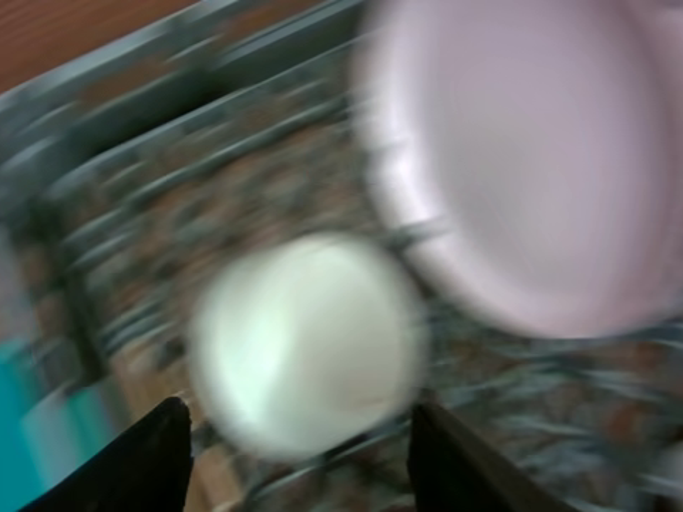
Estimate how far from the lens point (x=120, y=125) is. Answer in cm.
Approximately 29.9 centimeters

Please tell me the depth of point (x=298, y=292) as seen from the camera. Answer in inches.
Approximately 8.4 inches

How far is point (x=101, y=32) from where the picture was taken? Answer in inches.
Approximately 14.0 inches

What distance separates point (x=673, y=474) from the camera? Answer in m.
Approximately 0.296 meters

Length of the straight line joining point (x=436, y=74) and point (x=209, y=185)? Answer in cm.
Approximately 17.3 centimeters

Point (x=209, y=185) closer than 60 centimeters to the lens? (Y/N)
Y

